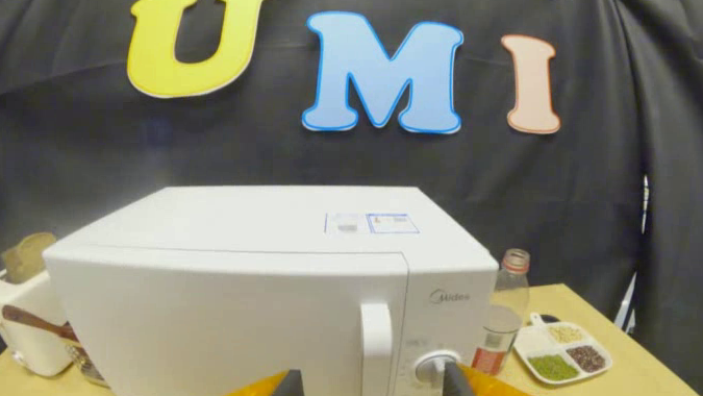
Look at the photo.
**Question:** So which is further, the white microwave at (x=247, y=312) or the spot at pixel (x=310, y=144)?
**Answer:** The spot at pixel (x=310, y=144)

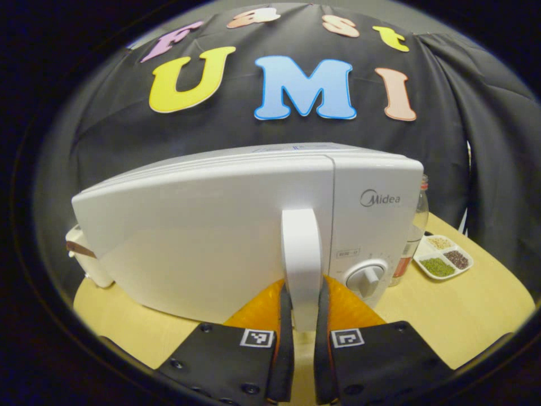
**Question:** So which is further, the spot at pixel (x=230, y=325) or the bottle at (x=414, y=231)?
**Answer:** The bottle at (x=414, y=231)

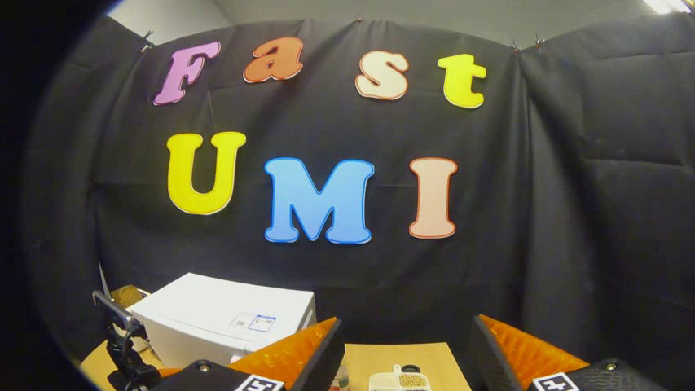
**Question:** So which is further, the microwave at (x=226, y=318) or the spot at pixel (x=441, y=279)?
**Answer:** The spot at pixel (x=441, y=279)

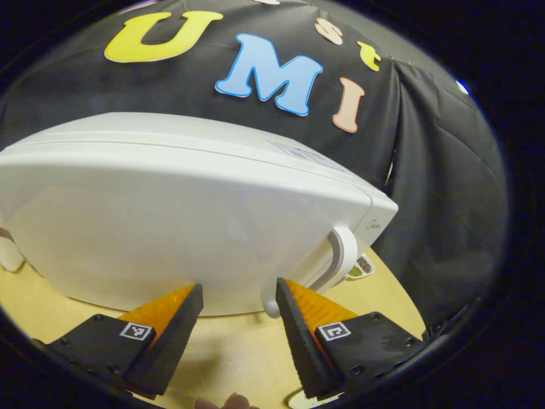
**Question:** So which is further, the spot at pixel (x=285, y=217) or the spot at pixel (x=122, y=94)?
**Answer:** The spot at pixel (x=122, y=94)

